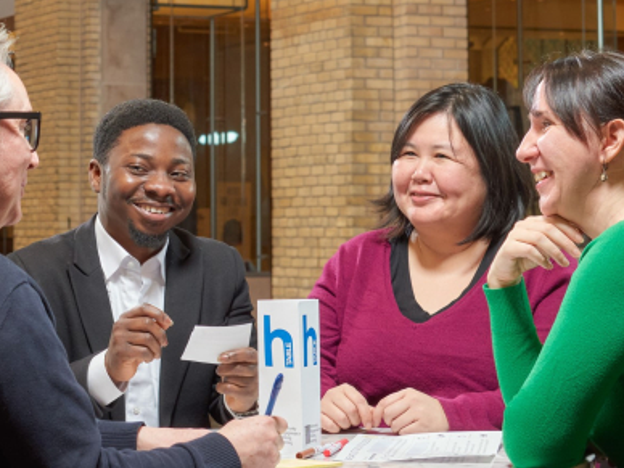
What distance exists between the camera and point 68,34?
13363mm

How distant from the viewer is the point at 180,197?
2898 mm

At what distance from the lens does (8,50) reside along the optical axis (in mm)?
1794

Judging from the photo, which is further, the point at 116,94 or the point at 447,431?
the point at 116,94

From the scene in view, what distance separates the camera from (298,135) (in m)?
9.91

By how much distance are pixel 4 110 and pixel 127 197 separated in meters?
1.13

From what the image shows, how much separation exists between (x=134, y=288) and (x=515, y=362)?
3.80ft

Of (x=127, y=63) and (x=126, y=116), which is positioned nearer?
(x=126, y=116)

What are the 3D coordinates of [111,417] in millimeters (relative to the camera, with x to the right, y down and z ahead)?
(-504, 462, 2545)

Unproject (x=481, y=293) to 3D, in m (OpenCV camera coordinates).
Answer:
(0.42, 0.15, 2.53)

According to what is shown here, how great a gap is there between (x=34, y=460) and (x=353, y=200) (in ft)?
25.9

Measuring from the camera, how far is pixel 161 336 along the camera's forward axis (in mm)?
2256

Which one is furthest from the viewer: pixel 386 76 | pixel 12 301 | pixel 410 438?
pixel 386 76

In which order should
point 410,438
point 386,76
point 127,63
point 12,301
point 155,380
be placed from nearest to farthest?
point 12,301 < point 410,438 < point 155,380 < point 386,76 < point 127,63

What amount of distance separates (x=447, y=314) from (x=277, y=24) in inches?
316

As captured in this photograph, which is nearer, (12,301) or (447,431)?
(12,301)

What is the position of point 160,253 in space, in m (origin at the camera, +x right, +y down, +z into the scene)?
(-0.43, 0.05, 2.86)

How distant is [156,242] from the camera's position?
2.81m

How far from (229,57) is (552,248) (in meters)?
13.0

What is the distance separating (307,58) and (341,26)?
592 millimetres

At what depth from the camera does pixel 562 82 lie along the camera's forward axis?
2.07 meters

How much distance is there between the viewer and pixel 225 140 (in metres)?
14.7

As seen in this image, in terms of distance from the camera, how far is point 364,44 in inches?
369
